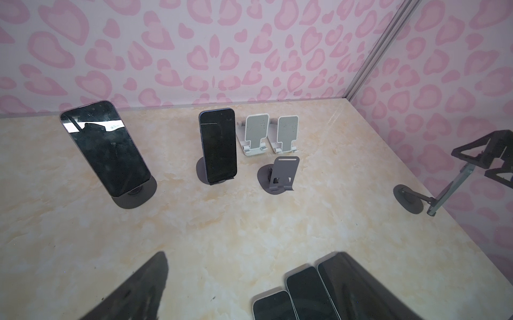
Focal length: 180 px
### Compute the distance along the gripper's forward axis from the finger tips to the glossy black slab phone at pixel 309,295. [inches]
Around 5.1 inches forward.

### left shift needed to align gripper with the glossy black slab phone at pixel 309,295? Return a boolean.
False

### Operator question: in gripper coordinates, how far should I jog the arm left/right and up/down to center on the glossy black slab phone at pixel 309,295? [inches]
You'd move 4.4 inches to the right and 10.6 inches down.

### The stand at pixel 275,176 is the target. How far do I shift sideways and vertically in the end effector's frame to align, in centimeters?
To line the gripper up with the stand at pixel 275,176 in its own frame, it should move 6.2 centimeters to the right and 12.3 centimeters down.

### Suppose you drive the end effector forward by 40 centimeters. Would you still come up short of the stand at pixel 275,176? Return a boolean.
False

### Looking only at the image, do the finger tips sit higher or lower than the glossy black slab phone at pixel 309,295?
In the image, the finger tips appear higher than the glossy black slab phone at pixel 309,295.

